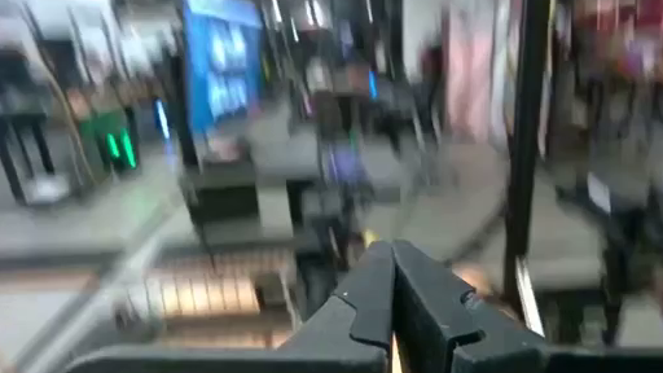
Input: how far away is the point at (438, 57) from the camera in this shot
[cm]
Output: Looks like 341.2 cm.
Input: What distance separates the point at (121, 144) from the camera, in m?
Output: Looks like 4.052 m.
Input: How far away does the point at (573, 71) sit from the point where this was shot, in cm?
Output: It's roughly 333.7 cm from the lens.
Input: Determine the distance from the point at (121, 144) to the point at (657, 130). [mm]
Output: 4480 mm
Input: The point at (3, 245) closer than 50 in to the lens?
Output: nope
